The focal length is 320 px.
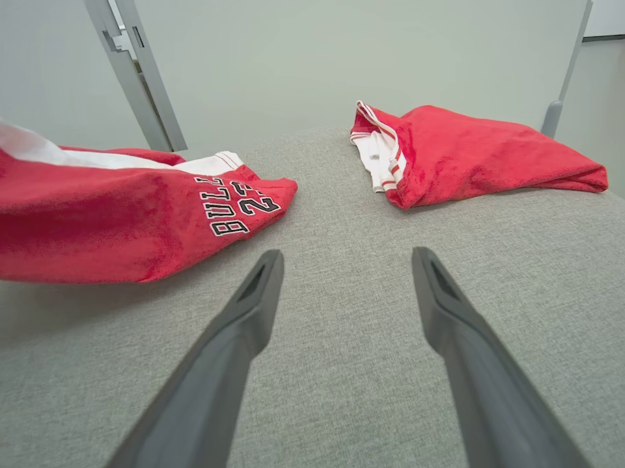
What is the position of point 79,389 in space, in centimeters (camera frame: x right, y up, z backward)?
(-13.0, -8.7, -18.3)

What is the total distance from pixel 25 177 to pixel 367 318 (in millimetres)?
223

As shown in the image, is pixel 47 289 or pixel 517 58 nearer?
pixel 47 289

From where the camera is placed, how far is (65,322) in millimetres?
217

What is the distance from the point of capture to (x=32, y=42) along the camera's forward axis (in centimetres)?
58.2

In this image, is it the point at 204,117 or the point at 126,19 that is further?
the point at 204,117

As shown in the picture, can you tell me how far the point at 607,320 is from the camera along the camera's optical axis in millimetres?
180

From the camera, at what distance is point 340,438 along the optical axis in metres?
0.155

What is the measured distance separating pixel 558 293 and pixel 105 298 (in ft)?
1.000

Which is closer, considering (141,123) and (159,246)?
(159,246)

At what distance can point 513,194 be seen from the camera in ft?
0.914

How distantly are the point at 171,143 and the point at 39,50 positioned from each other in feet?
0.886

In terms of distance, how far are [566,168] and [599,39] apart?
3671 mm

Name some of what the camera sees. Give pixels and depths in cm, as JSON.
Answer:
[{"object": "folded red garment", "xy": [472, 152], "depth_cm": 28.5}]

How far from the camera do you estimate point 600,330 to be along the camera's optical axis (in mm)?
176

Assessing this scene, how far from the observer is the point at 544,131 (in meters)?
0.856

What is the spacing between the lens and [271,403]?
169 mm

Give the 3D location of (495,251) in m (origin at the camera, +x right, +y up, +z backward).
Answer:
(0.134, -0.013, -0.226)
